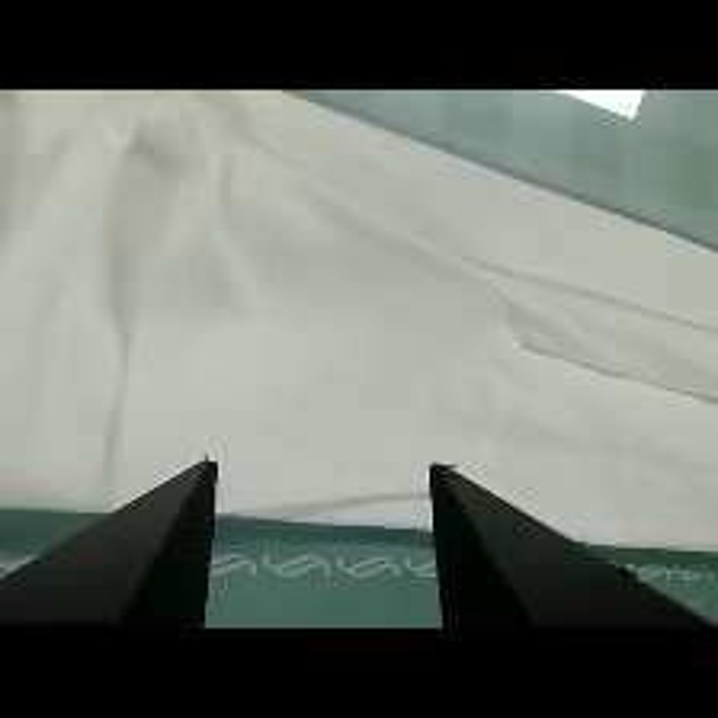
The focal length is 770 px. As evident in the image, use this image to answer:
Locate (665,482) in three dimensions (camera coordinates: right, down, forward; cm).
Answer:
(18.4, 6.2, 43.0)

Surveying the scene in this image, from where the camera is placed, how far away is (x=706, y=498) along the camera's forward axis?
0.44 meters

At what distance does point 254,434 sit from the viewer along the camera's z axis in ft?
1.06

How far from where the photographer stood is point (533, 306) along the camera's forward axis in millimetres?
391

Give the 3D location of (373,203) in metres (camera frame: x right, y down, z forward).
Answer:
(0.018, -0.077, 0.350)

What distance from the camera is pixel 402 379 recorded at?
0.36m

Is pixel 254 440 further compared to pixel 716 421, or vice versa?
pixel 716 421

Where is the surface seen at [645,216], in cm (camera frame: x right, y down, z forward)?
(17.2, -8.6, 42.6)

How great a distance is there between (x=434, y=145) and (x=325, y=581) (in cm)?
20.9

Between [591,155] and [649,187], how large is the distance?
44mm

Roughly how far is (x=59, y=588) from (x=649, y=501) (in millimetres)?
406

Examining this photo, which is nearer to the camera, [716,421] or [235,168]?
[235,168]

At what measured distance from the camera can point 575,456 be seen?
0.40 meters

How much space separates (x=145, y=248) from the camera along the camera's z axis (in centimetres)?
30.5

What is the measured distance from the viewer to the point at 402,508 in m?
0.35

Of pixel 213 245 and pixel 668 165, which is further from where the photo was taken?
pixel 668 165

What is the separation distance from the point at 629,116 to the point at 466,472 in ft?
0.72

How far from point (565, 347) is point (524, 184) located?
0.09 meters

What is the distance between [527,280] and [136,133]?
20.1 centimetres

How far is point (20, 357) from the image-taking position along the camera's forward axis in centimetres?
28.4

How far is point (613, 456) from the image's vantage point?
0.41m
